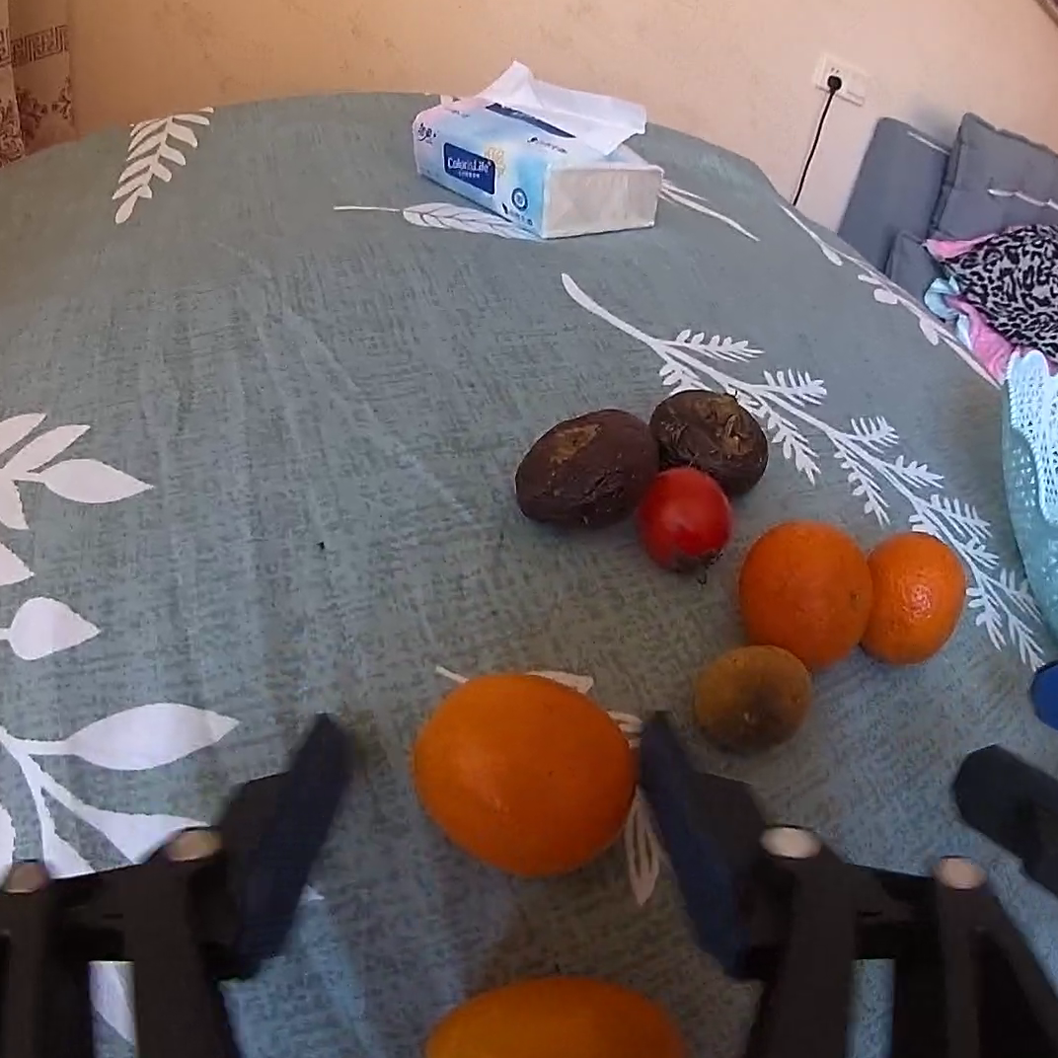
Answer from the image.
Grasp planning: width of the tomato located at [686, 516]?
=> around 2.6 centimetres
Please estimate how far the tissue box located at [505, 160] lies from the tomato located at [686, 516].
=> around 22.3 centimetres
